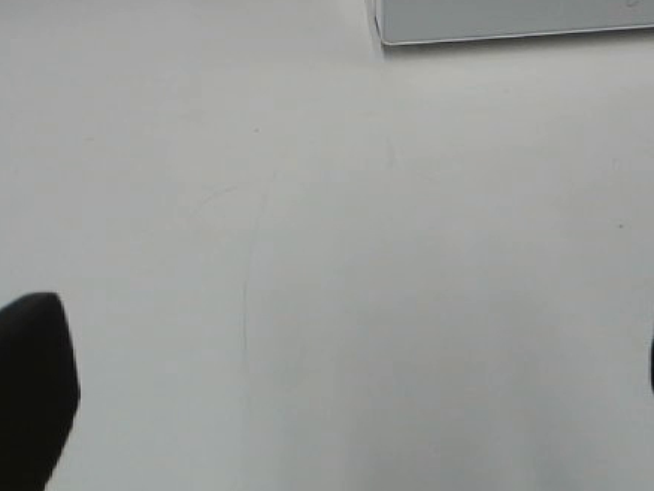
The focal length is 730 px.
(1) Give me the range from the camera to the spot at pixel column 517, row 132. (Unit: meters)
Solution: around 0.481 m
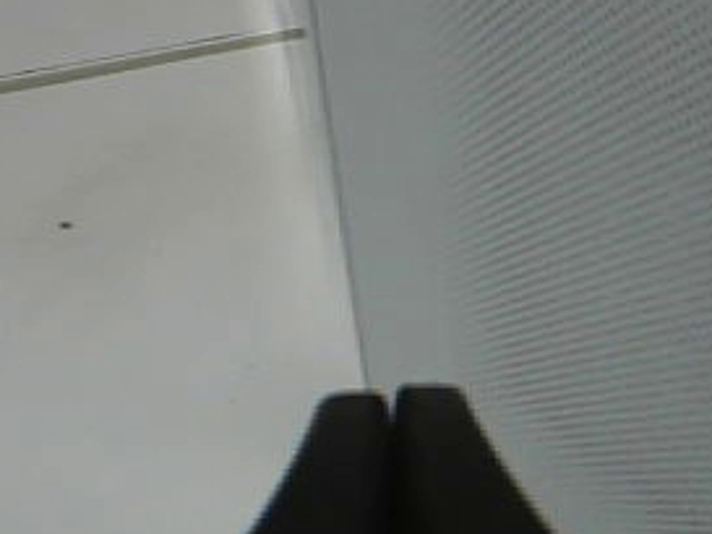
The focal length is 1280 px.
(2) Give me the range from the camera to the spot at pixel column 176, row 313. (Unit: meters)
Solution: around 0.436 m
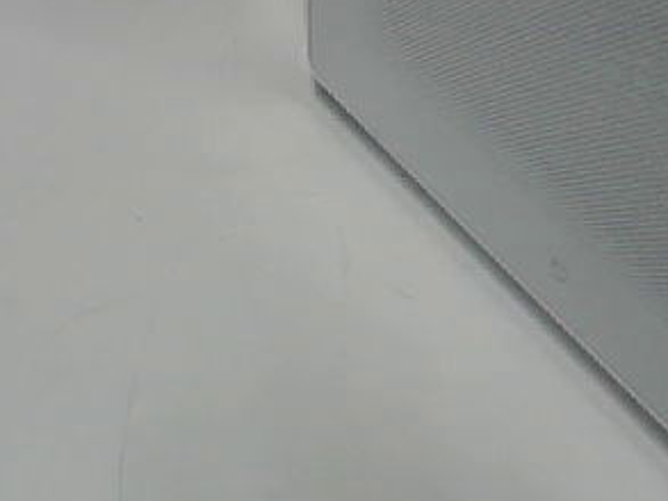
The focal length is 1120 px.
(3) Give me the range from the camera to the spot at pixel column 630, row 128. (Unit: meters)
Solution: around 0.365 m
